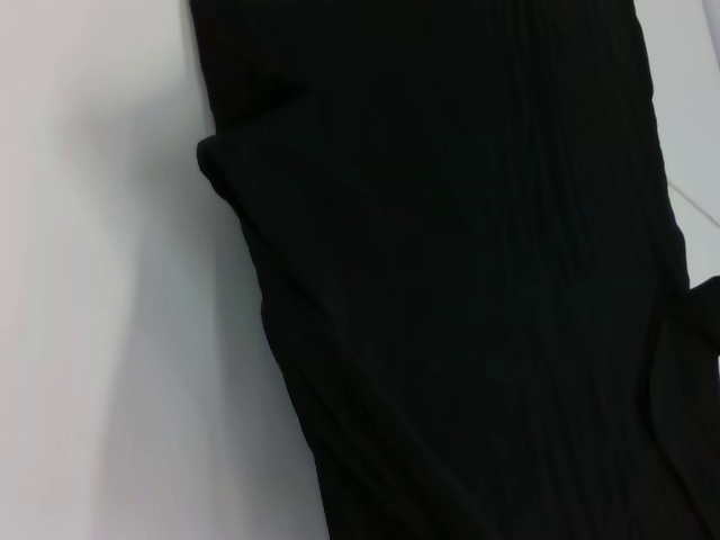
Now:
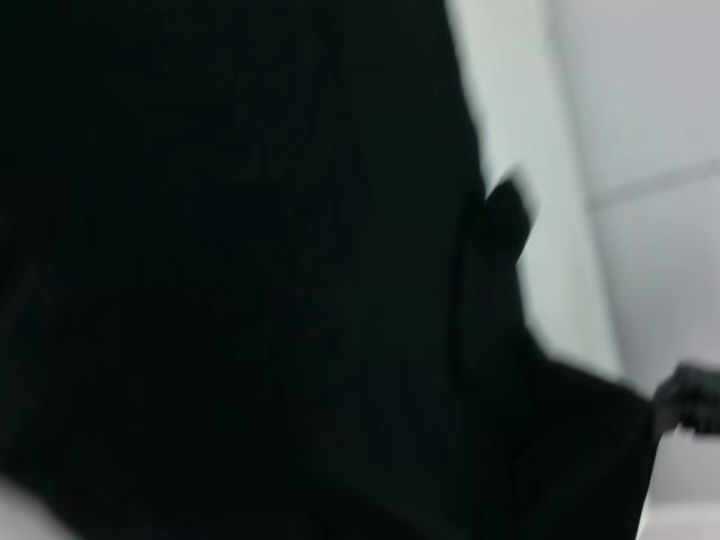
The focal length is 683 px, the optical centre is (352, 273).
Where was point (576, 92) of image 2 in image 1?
out of view
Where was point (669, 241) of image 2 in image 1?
out of view
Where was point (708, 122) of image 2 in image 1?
out of view
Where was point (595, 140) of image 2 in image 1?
out of view
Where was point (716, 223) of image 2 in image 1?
out of view
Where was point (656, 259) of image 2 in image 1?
out of view
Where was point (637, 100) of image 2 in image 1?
out of view
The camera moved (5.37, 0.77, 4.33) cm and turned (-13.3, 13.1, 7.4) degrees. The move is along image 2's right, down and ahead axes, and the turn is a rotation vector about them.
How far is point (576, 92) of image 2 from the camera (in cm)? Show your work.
In image 1: out of view, so can't triangulate
Depth by eye ≈ 85.6 cm
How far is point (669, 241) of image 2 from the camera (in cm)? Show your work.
In image 1: out of view, so can't triangulate
Depth by eye ≈ 81.3 cm
